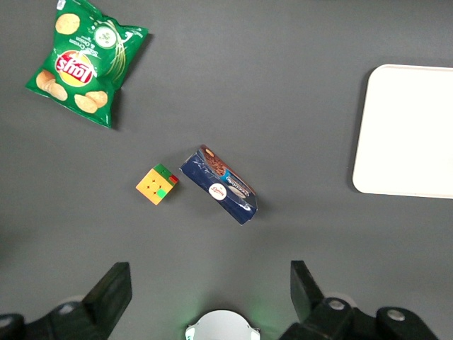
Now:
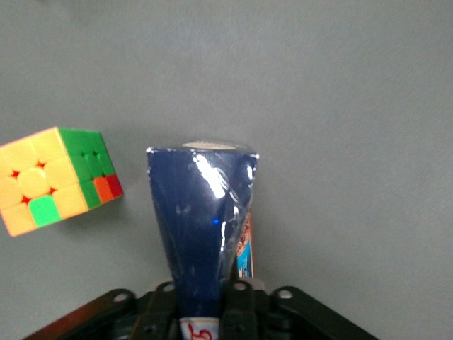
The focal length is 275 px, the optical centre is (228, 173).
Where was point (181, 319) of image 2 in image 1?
on the gripper
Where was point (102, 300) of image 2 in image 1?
on the gripper
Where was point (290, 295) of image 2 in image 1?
on the gripper
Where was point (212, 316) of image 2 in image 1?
moved
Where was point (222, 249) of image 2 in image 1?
moved
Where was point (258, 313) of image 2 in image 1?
on the gripper
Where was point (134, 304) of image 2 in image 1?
on the gripper
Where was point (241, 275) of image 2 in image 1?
on the gripper
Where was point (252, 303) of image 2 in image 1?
on the gripper
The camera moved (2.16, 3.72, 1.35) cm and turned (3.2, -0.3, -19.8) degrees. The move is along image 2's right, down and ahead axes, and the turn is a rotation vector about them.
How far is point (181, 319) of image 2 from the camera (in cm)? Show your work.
Same point in image 1: it moves with the camera, so can't triangulate
Depth ~ 9.8 cm
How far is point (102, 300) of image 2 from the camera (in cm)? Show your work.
Same point in image 1: it moves with the camera, so can't triangulate
Depth ~ 10.7 cm
